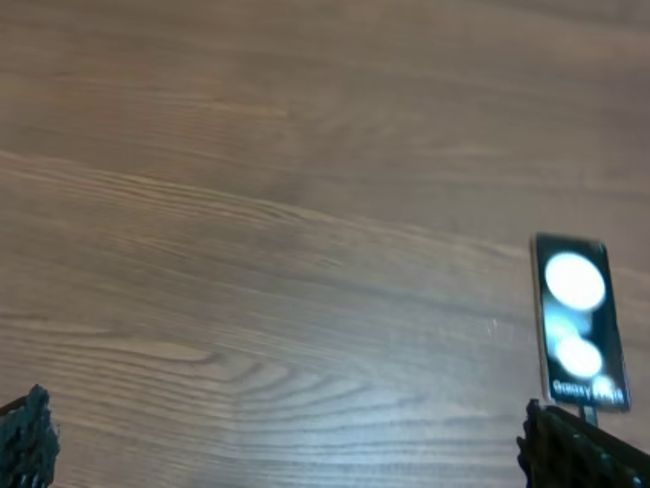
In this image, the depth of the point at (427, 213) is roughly 51 centimetres.
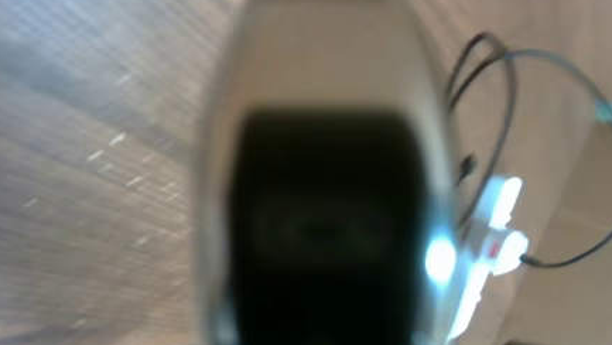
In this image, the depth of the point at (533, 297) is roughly 88 centimetres.
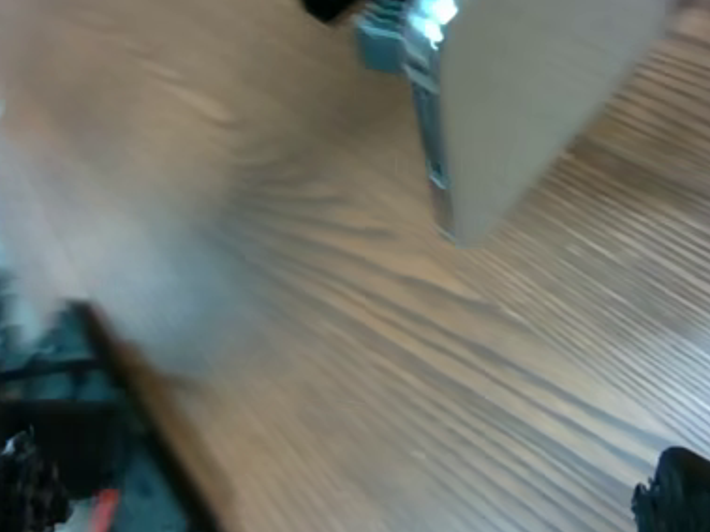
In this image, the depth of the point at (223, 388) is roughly 40 centimetres.
